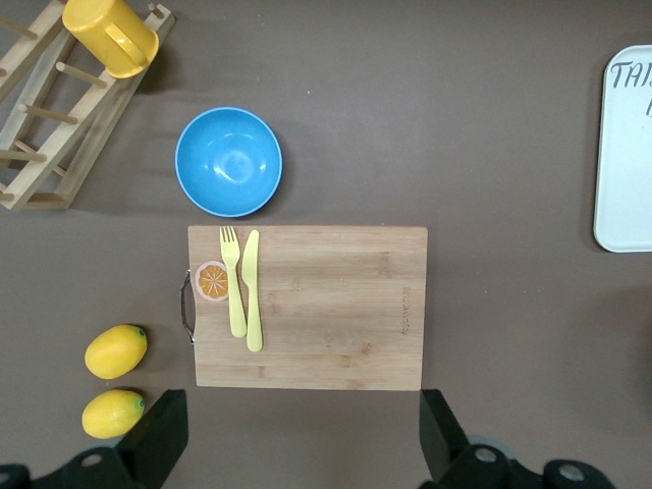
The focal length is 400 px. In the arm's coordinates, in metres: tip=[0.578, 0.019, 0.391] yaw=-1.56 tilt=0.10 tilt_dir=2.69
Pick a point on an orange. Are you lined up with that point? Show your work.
Orange: at (211, 284)
Where the gripper would land: (334, 245)
Offset right in the picture ~ -0.172 m
Offset up in the picture ~ -0.051 m
Picture right, in the arm's axes = (cos(yaw), sin(yaw)) = (cos(-1.56), sin(-1.56)) = (0.011, -1.000)
Picture up, in the arm's axes = (-sin(yaw), cos(yaw)) = (1.000, 0.011)
Move = offset right * picture right + offset up * picture up = -0.172 * (0.011, -1.000) + (-0.051) * (1.000, 0.011) = (-0.053, 0.171) m
New position = tip + move = (0.578, 0.019) + (-0.053, 0.171) = (0.525, 0.190) m
Distance to move = sqrt((-0.053)**2 + 0.171**2) = 0.179 m
Lined up (within 0.02 m)? 0.179 >= 0.02, so no
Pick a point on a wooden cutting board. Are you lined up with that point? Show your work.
Wooden cutting board: at (342, 287)
Where the gripper would land: (334, 245)
Offset right in the picture ~ 0.010 m
Offset up in the picture ~ -0.058 m
Picture right, in the arm's axes = (cos(yaw), sin(yaw)) = (cos(-1.56), sin(-1.56)) = (0.011, -1.000)
Picture up, in the arm's axes = (-sin(yaw), cos(yaw)) = (1.000, 0.011)
Move = offset right * picture right + offset up * picture up = 0.010 * (0.011, -1.000) + (-0.058) * (1.000, 0.011) = (-0.058, -0.011) m
New position = tip + move = (0.578, 0.019) + (-0.058, -0.011) = (0.520, 0.008) m
Distance to move = sqrt((-0.058)**2 + (-0.011)**2) = 0.059 m
Lined up (within 0.02 m)? 0.059 >= 0.02, so no
